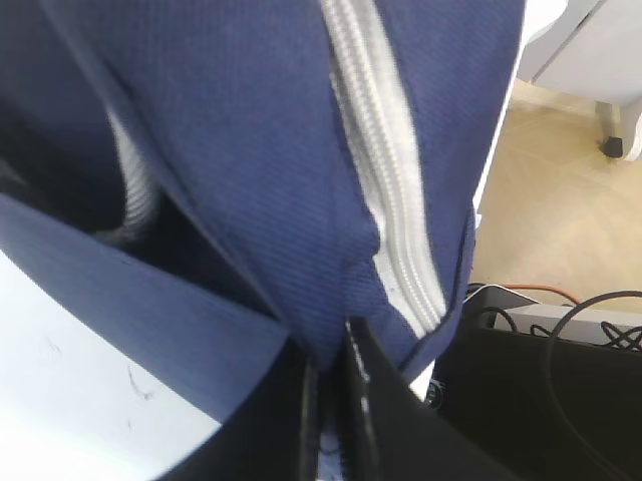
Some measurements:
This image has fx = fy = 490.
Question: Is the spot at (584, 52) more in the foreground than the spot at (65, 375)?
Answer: No.

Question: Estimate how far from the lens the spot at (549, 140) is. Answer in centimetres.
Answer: 129.1 cm.

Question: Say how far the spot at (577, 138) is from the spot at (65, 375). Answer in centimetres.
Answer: 134.9 cm.

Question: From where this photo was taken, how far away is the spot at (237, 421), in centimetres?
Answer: 7.5 cm.

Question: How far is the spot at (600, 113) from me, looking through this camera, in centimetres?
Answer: 133.9 cm.

